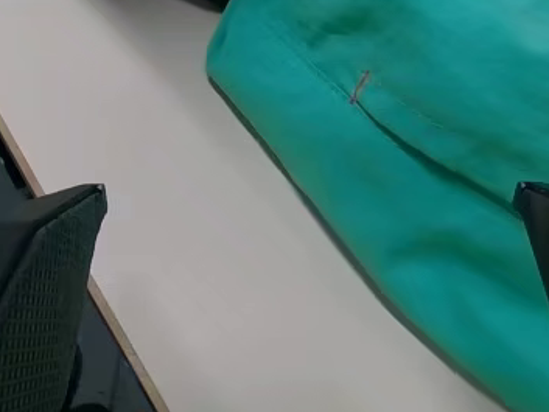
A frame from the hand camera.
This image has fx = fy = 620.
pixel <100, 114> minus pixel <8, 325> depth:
6 inches
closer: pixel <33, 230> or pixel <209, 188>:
pixel <33, 230>
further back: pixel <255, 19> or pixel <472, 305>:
pixel <255, 19>
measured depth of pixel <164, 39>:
9 inches
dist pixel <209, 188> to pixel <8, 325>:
5 inches
